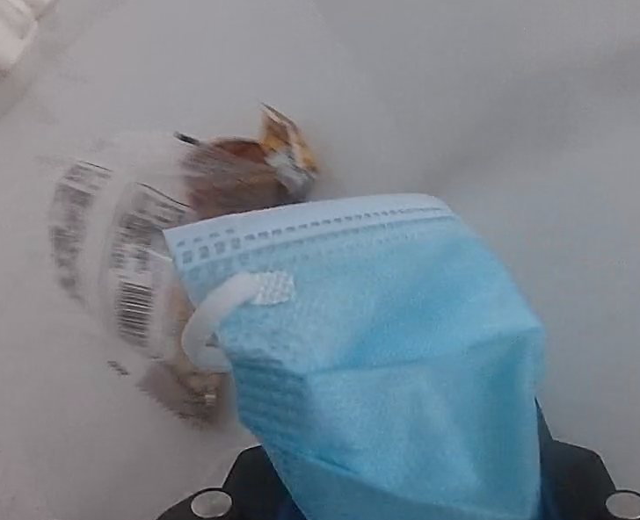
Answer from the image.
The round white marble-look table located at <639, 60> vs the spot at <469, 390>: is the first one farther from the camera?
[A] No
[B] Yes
[B] Yes
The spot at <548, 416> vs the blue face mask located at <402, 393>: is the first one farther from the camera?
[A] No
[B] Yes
[B] Yes
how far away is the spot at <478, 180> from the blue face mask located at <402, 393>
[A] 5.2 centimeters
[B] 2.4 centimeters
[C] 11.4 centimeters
[C] 11.4 centimeters
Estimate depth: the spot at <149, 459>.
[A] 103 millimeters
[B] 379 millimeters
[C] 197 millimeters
[C] 197 millimeters
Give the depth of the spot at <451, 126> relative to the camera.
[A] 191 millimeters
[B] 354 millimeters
[A] 191 millimeters
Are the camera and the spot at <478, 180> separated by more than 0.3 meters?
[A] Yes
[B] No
[B] No
